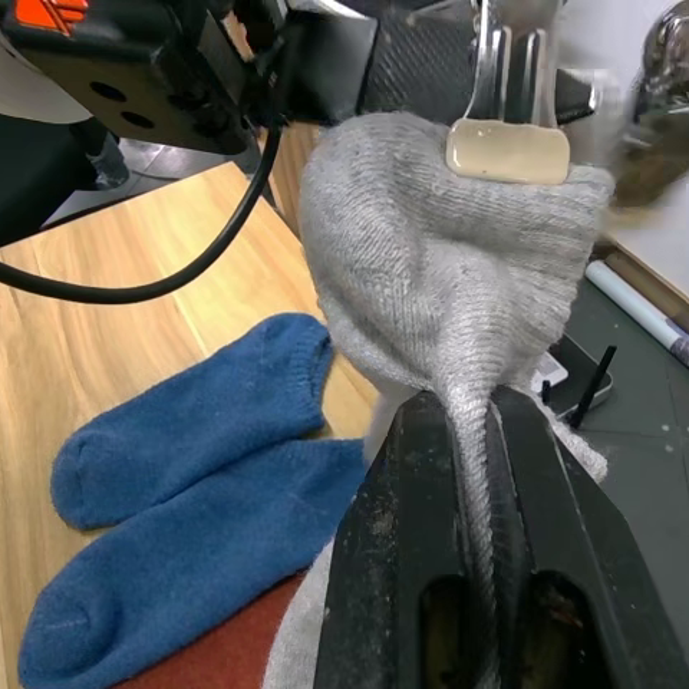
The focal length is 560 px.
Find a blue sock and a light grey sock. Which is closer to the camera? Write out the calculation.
Blue sock: at (253, 398), depth ≈ 32.7 cm
Light grey sock: at (447, 273), depth ≈ 10.3 cm
Comparison: 10.3 < 32.7
Closer to the camera: light grey sock
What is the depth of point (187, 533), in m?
0.275
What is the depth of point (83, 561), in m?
0.264
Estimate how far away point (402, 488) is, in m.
0.067
